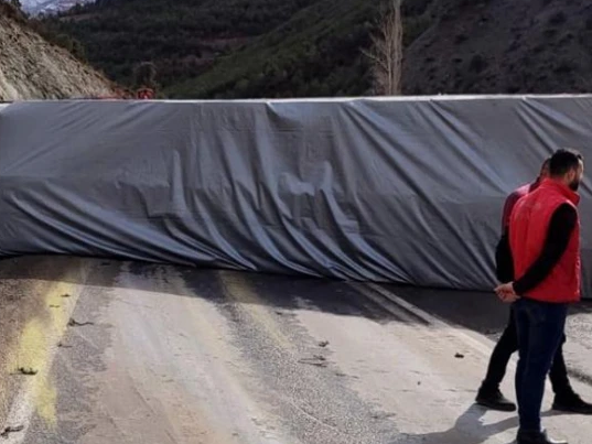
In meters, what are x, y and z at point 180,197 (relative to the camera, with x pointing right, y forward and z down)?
(-1.36, 10.92, -0.29)

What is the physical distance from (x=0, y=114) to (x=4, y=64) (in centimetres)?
1443

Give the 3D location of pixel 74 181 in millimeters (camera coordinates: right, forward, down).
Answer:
(-2636, 10954, -489)

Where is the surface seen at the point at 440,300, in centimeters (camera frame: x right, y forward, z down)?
(145, 971, 80)

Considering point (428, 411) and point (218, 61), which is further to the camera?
point (218, 61)

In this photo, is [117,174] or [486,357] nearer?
[486,357]

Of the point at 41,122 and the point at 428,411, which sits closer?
the point at 428,411

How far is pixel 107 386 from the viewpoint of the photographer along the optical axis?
5.83m

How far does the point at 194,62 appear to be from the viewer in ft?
248

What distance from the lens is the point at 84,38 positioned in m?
73.2

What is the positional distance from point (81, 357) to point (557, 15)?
4971 centimetres

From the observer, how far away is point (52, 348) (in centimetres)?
667

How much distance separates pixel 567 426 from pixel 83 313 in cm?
415

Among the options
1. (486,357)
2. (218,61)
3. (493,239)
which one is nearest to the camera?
(486,357)

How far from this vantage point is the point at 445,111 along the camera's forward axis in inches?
409

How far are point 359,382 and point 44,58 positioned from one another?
24260 mm

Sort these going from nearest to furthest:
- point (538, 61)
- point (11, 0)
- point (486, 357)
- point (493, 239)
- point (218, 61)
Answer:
point (486, 357) < point (493, 239) < point (11, 0) < point (538, 61) < point (218, 61)

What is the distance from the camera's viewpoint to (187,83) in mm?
70986

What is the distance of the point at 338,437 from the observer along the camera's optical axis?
5.21 m

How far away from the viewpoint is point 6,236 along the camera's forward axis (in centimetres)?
1086

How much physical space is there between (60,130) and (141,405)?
6.39 meters

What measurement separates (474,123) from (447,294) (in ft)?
6.09

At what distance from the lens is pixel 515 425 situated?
5656mm
